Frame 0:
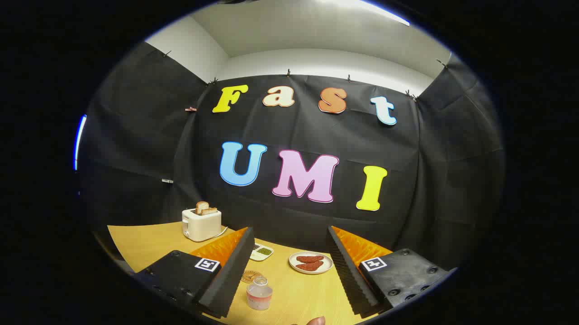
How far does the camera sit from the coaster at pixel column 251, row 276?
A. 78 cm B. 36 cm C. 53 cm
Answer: B. 36 cm
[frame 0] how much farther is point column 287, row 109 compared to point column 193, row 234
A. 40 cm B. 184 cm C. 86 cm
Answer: A. 40 cm
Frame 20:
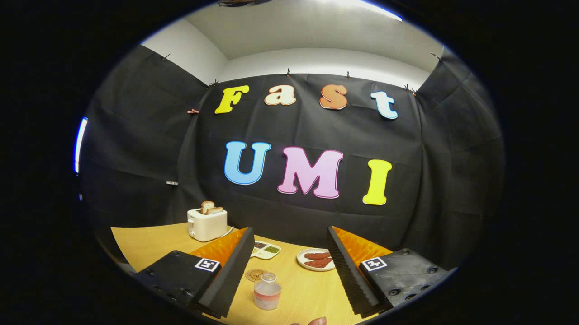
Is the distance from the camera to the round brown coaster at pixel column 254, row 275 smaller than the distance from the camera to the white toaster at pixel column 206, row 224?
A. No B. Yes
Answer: B. Yes
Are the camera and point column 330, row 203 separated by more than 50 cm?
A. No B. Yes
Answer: B. Yes
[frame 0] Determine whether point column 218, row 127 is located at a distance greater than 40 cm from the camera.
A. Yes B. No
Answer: A. Yes
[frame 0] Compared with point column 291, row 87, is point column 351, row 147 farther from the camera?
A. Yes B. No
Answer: B. No
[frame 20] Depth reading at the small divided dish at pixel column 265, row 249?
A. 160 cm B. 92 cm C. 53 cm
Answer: C. 53 cm
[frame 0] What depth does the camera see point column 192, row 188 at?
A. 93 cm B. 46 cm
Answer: A. 93 cm
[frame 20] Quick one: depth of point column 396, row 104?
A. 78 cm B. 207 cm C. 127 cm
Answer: A. 78 cm
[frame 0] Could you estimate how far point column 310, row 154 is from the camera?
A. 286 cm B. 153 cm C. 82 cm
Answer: C. 82 cm
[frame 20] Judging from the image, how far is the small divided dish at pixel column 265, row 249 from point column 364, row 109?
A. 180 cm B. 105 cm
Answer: B. 105 cm
